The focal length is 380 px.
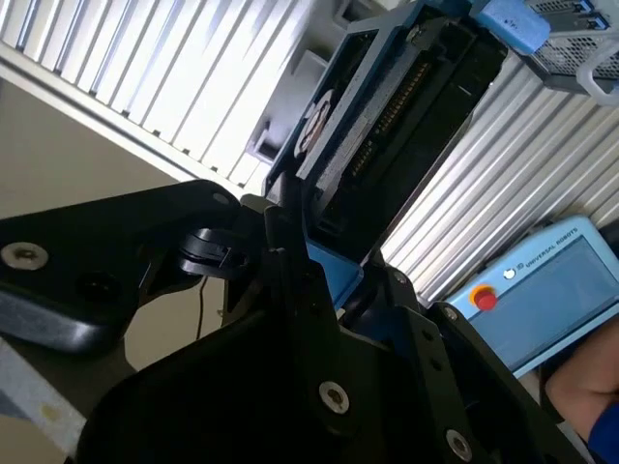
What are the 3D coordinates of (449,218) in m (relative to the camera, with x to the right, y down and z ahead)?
(0.198, -0.016, 0.536)

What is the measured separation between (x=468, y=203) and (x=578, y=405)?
52.6 centimetres

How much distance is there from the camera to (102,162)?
19.52 inches

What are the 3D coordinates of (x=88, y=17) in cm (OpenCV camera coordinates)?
(-24.3, -23.6, 42.0)

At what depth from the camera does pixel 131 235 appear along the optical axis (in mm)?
83

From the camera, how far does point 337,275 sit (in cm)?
13.3

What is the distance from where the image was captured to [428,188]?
1.687ft

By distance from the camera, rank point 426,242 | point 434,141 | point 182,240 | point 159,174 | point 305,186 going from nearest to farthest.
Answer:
point 182,240 → point 434,141 → point 305,186 → point 159,174 → point 426,242

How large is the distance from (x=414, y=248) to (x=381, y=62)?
44.3cm

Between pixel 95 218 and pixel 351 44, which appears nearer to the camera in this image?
pixel 95 218

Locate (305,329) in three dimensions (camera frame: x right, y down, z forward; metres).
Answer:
(-0.001, 0.020, 0.079)

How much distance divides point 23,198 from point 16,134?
8.9cm

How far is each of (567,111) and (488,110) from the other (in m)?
0.100

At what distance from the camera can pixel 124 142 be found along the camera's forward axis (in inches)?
19.02

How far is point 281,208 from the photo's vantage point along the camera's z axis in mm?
125

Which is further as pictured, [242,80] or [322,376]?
[242,80]

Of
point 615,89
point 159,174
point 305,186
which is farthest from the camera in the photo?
point 159,174

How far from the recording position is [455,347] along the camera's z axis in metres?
0.109

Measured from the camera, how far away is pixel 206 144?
0.486 meters

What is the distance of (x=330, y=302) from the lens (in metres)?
0.091

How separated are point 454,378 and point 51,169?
56.5 cm

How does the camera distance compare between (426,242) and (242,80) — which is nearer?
(242,80)

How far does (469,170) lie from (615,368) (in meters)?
0.495
